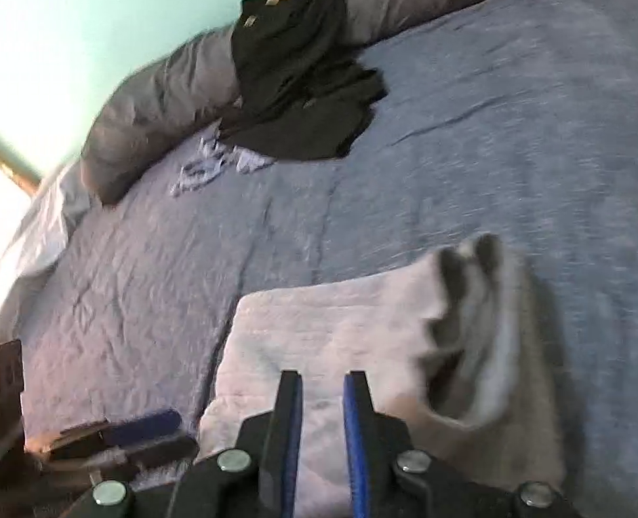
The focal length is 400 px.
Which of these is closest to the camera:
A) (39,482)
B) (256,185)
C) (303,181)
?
(39,482)

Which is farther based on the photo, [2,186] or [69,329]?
[2,186]

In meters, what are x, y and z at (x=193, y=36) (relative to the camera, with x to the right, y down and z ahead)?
(-0.386, -0.694, 1.065)

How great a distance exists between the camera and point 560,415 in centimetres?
19.5

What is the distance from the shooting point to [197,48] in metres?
0.897

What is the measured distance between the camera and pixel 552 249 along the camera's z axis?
26.4 centimetres

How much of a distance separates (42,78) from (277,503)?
1808 mm

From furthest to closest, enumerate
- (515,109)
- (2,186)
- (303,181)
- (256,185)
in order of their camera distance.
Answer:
(2,186) → (256,185) → (303,181) → (515,109)

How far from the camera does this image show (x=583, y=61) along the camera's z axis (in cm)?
35.6

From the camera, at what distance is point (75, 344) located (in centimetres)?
67.0

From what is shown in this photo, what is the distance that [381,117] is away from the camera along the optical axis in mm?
520

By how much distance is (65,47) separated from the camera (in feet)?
3.684

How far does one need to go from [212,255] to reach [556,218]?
0.429m

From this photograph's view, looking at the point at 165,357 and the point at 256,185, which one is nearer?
the point at 165,357

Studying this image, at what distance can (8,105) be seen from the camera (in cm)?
135.0

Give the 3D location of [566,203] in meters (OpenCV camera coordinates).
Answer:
(0.198, -0.046, 0.276)

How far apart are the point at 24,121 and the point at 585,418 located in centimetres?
211.0

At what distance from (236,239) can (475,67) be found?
1.308ft

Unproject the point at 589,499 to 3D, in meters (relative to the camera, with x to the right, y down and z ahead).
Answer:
(0.149, 0.129, 0.152)

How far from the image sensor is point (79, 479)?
5.33 inches

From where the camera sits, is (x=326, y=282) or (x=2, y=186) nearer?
(x=326, y=282)

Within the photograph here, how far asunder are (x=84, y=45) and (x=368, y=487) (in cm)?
158.3

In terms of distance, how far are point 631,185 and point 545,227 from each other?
0.284ft
